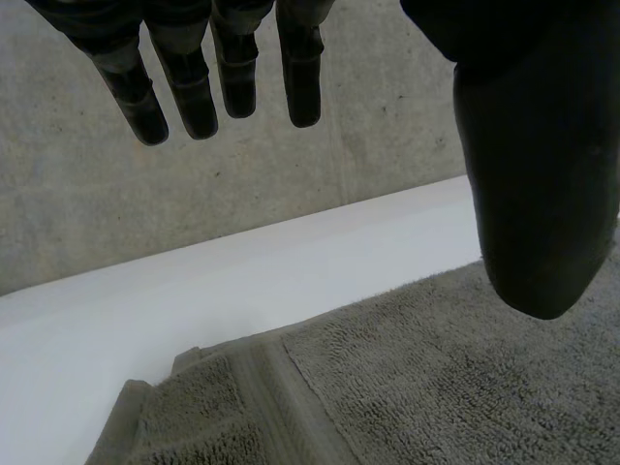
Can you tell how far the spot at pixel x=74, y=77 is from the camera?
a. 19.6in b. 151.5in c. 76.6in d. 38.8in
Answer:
a.
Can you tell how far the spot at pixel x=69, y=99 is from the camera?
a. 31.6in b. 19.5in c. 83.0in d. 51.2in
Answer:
b.
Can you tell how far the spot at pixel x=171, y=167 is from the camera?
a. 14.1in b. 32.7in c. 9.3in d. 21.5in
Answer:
d.
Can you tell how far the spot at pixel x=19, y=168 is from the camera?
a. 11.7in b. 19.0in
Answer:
b.
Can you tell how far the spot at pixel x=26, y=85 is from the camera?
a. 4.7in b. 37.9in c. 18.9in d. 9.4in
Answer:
c.
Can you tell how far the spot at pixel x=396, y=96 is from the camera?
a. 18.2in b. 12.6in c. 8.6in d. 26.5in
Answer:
d.
